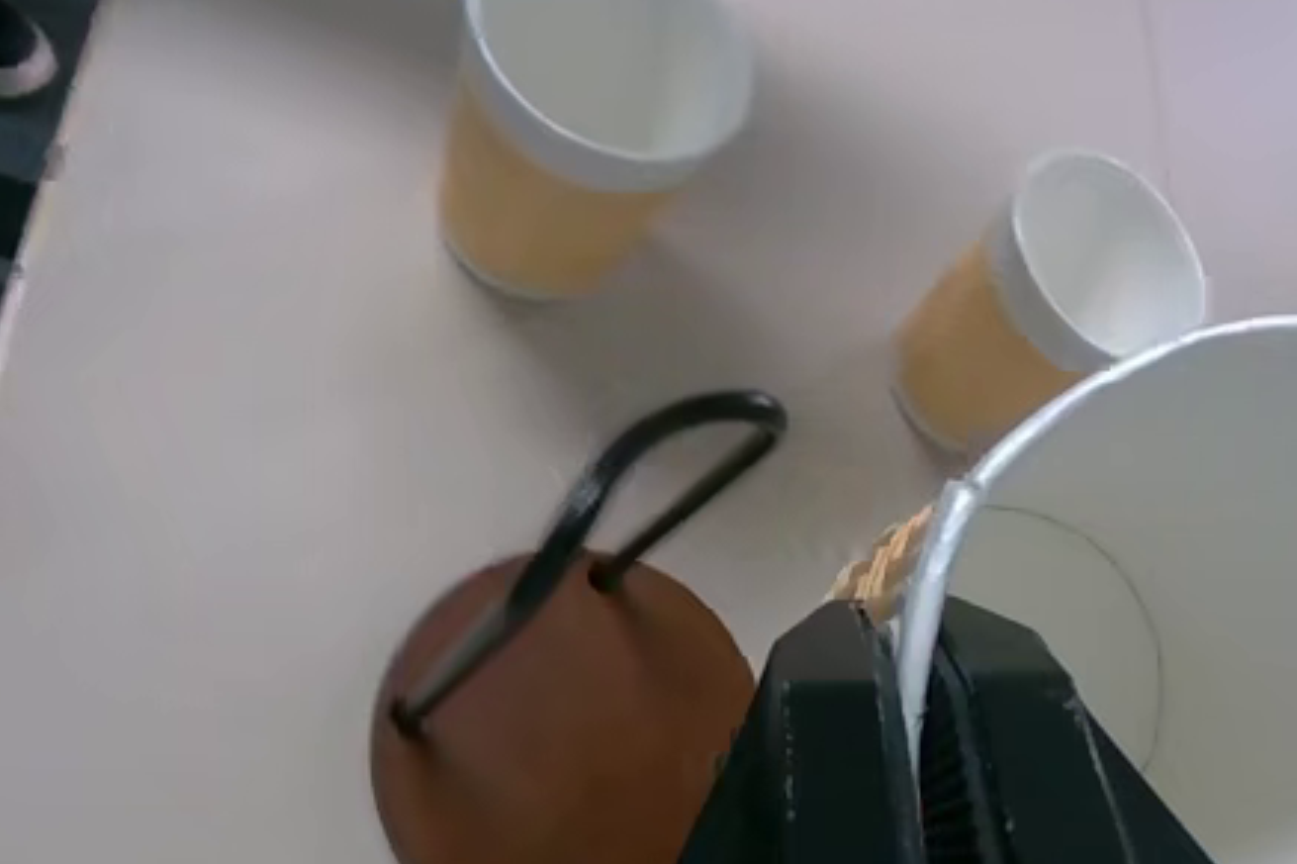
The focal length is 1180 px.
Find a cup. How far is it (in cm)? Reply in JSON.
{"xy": [603, 84], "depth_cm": 32.4}
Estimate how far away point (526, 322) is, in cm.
33.6
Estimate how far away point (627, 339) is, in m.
0.349
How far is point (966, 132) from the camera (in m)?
0.451
